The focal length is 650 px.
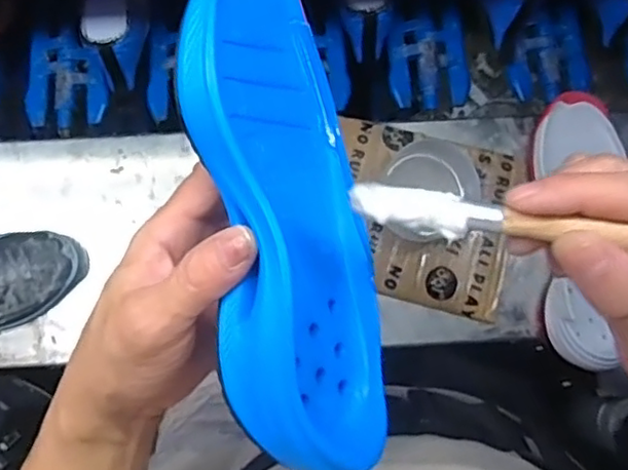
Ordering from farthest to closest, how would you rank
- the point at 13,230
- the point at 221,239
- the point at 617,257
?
the point at 13,230 → the point at 221,239 → the point at 617,257

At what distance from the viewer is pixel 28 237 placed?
0.667m

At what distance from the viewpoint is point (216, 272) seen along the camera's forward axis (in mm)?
272

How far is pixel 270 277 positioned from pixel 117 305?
0.074 m

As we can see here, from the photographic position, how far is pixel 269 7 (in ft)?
0.997

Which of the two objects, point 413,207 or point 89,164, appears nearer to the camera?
point 413,207

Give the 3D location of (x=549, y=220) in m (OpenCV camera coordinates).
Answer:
(0.089, -0.007, 0.253)

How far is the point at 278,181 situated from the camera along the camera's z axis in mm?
296

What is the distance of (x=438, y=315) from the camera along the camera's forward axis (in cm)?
70.6

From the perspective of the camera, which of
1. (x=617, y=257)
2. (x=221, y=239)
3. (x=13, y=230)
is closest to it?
(x=617, y=257)

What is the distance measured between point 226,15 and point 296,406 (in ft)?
0.548

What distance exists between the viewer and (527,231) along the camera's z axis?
0.843 feet

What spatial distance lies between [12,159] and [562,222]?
621 millimetres

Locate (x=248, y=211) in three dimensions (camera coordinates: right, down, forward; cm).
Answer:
(-2.8, -1.0, 27.4)

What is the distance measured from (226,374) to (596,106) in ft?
1.915

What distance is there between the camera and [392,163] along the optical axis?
686mm

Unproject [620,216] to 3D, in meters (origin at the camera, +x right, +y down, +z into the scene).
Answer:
(0.113, -0.008, 0.248)

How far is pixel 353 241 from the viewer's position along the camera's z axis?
0.319m

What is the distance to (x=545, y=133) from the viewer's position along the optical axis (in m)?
0.712

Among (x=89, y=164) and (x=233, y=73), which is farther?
(x=89, y=164)

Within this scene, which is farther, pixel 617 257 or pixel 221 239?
pixel 221 239

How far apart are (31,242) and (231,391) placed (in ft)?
1.562

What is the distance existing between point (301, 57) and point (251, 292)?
126mm
